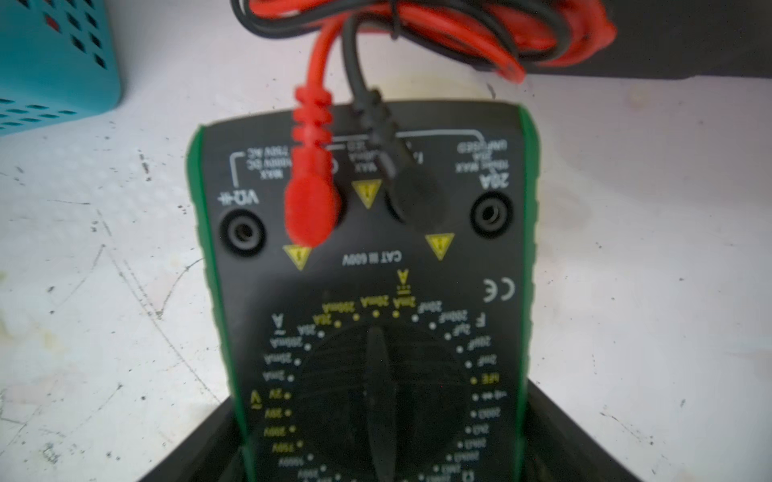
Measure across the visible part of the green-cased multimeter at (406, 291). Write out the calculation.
Actual size ≈ 7.5 cm
Edges: (211, 291), (532, 291)
Apparent size = 532 − 211 = 321 px
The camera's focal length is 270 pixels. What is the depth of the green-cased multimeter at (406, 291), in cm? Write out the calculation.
Depth = focal length × actual size ÷ apparent size = 270 × 7.5 ÷ 321 = 6.3 cm
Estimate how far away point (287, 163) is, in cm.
5.9
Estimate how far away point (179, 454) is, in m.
0.06
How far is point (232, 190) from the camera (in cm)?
5.9
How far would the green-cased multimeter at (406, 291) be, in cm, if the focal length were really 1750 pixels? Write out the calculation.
Depth = focal length × actual size ÷ apparent size = 1750 × 7.5 ÷ 321 = 40.9 cm
